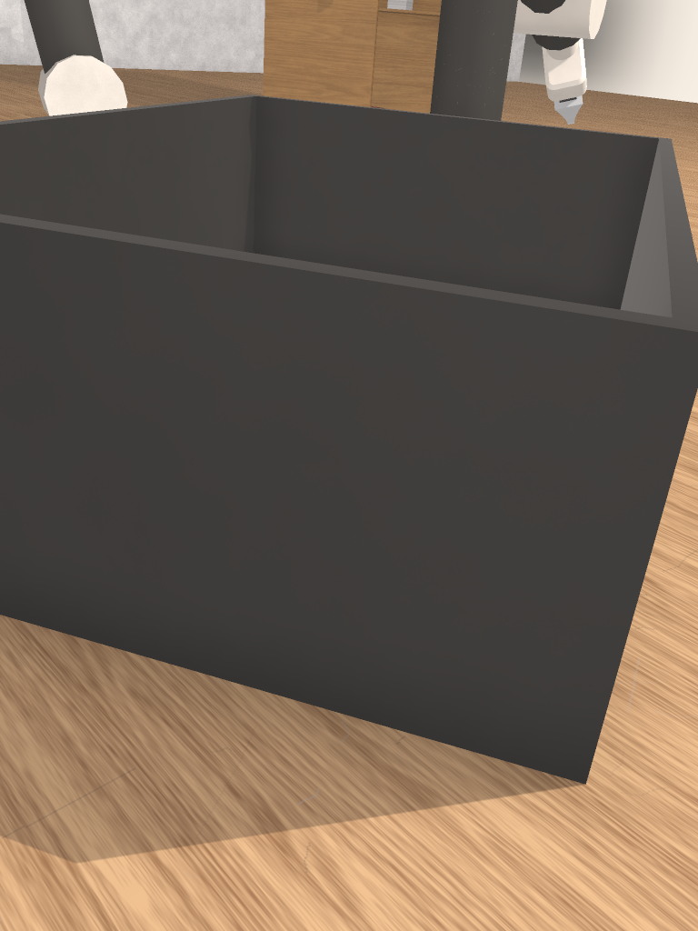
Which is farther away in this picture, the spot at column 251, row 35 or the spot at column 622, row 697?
Probably the spot at column 251, row 35.

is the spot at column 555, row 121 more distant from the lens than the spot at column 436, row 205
Yes.

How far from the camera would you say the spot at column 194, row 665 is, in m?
Close to 0.341 m.

